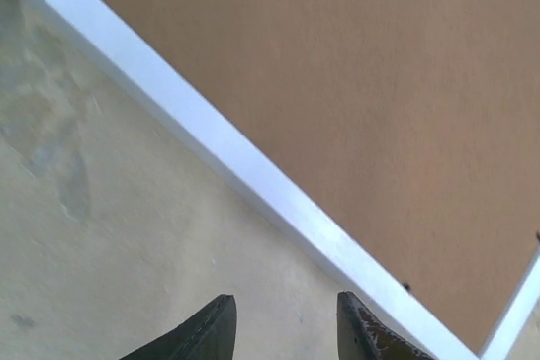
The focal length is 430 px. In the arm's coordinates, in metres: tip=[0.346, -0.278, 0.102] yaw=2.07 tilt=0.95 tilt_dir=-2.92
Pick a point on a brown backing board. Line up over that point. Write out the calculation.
Brown backing board: pixel (423, 97)
Spot straight below the gripper: (234, 285)
Gap right in the image ~ 0.121 m
Gap up in the image ~ 0.121 m
Image right, in the arm's axes = (cos(yaw), sin(yaw)) = (cos(2.07), sin(2.07)) = (-0.479, 0.878)
Image up, in the arm's axes = (-sin(yaw), cos(yaw)) = (-0.878, -0.479)
Move = gap right * image right + gap up * image up = 0.121 * (-0.479, 0.878) + 0.121 * (-0.878, -0.479) = (-0.164, 0.048) m
New position = tip + move = (0.346, -0.278) + (-0.164, 0.048) = (0.182, -0.230) m
Distance to move = sqrt((-0.164)**2 + 0.048**2) = 0.171 m
Lined up before the move (within 0.02 m)? 0.171 >= 0.02, so no
